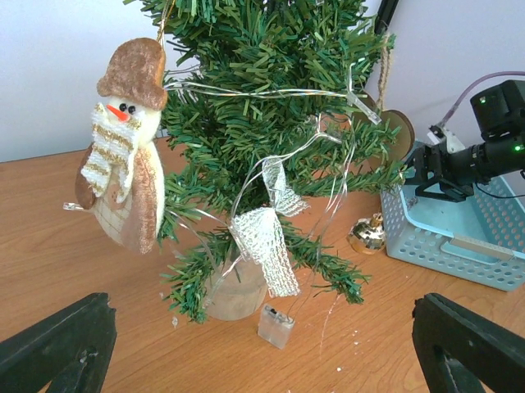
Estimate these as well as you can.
In the OpenGL convention, where the camera looks down the negative z axis, which object has the more negative z value, the small gold bell at [367, 237] or the tree at [252, 45]? Answer in JSON.
Answer: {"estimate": "the small gold bell"}
Suppose the small gold bell at [367, 237] and the tree at [252, 45] swapped positions. From the camera's view, which side of the tree at [252, 45] would the small gold bell at [367, 237] sit on, right or left? Answer in JSON.
Answer: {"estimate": "left"}
If this photo were printed on thin paper and held up to a light, would the tree at [252, 45] look to the left or right of the small gold bell at [367, 237] when seen from the back? Answer in JSON.
Answer: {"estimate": "right"}
